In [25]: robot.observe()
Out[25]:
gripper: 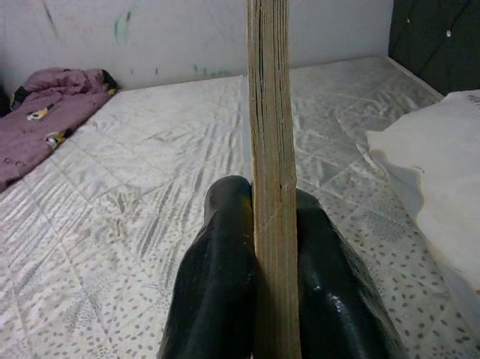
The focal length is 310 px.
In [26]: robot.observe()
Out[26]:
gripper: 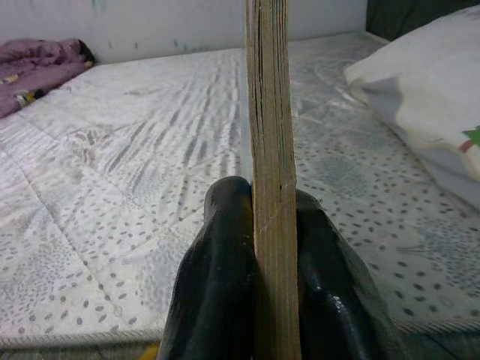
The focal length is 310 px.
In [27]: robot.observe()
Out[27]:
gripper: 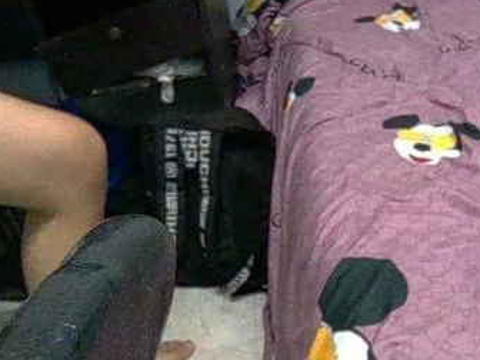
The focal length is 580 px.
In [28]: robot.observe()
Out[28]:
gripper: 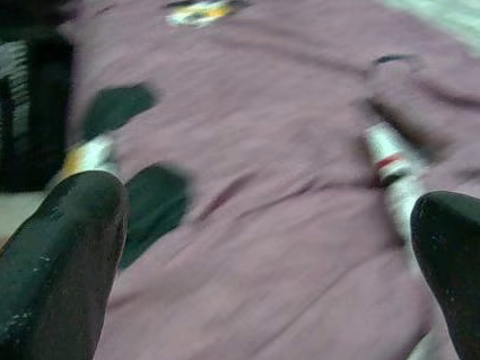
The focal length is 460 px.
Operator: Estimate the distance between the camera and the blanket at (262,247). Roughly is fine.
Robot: 26 centimetres
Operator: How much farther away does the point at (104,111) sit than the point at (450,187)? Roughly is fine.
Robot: 22 centimetres
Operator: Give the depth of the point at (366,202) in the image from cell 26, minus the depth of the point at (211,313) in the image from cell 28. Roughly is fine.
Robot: 17 centimetres
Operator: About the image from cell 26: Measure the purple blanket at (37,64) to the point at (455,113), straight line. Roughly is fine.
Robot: 161 centimetres
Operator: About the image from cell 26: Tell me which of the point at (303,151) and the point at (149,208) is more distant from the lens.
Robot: The point at (303,151)
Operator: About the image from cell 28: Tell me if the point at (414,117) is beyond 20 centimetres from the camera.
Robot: Yes
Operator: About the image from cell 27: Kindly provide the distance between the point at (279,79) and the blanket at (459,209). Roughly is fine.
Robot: 61 centimetres
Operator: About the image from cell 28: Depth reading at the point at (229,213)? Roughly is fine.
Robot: 30 centimetres
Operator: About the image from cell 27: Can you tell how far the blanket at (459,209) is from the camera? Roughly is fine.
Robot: 64 centimetres
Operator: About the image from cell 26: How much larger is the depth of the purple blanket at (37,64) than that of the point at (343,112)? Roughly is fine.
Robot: 72 centimetres
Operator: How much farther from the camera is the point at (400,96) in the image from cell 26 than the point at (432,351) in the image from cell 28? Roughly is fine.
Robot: 30 centimetres
